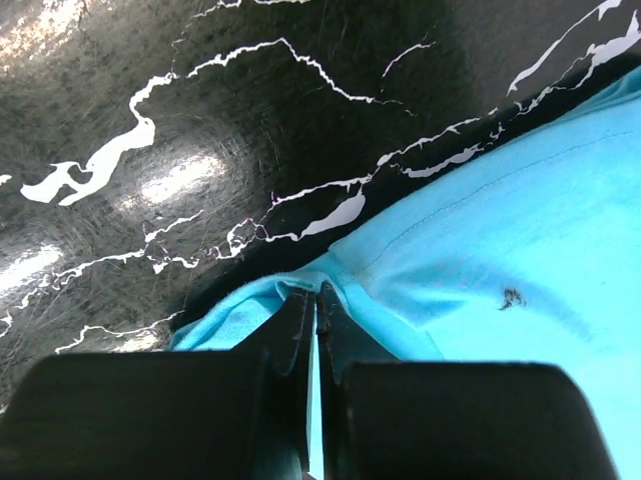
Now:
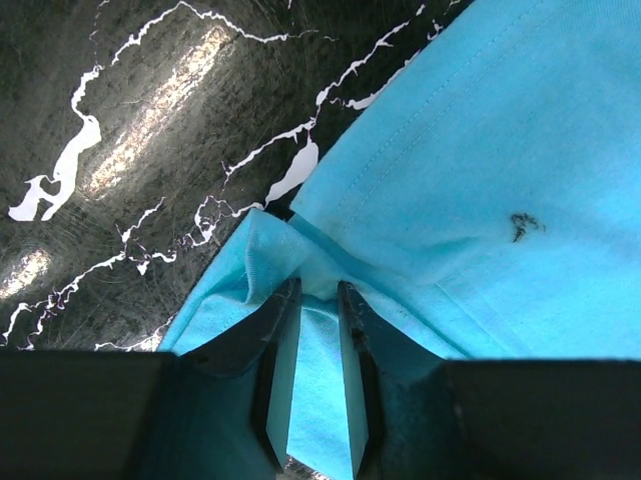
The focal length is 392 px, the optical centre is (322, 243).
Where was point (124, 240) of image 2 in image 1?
[147, 240]
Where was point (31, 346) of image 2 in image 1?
[9, 318]
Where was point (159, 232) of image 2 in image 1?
[187, 240]
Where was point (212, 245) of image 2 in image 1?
[237, 260]
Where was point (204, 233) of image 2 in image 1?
[233, 249]
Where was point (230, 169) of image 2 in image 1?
[278, 200]
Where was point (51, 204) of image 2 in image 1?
[75, 191]
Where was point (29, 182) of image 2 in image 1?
[55, 165]
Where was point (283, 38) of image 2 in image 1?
[369, 101]
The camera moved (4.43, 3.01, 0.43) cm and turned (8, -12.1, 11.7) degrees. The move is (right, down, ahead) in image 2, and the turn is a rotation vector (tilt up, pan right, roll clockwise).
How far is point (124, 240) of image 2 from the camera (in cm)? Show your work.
In image 1: (147, 240)
Lens distortion: small
Corrected for the turn = (147, 240) rotated by (-8, 12.1, -11.7) degrees = (245, 319)
Parallax in x = 245 − 124 = 121 px
Pixels from centre = 245 − 322 = -77 px
Depth = (focal length × move right − pixels from centre × move ahead) ÷ parallax = (392 × 4.43 − (-77) × 0.43) ÷ 121 = (1736.56 − (-33.11)) ÷ 121 = 1769.67 ÷ 121 = 14.6 cm
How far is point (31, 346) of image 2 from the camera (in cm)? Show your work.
In image 1: (9, 318)
Lens distortion: small
Corrected for the turn = (9, 318) rotated by (-8, 12.1, -11.7) degrees = (140, 413)
Parallax in x = 140 − 31 = 109 px
Pixels from centre = 140 − 322 = -182 px
Depth = (focal length × move right − pixels from centre × move ahead) ÷ parallax = (392 × 4.43 − (-182) × 0.43) ÷ 109 = (1736.56 − (-78.26)) ÷ 109 = 1814.82 ÷ 109 = 16.6 cm
